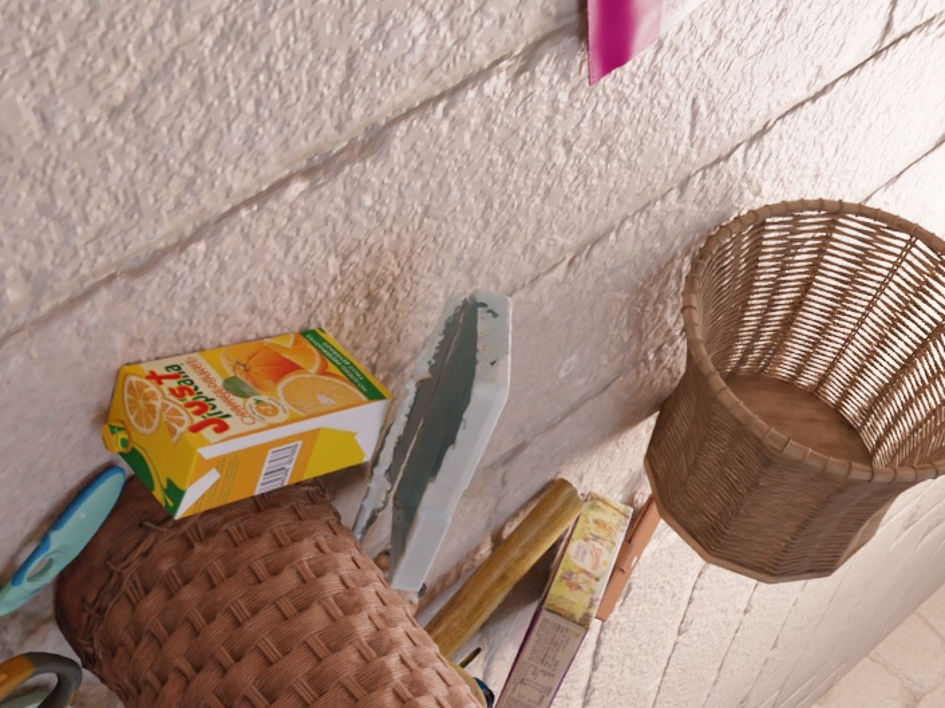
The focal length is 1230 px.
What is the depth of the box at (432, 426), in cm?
64.3
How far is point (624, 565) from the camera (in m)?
1.093
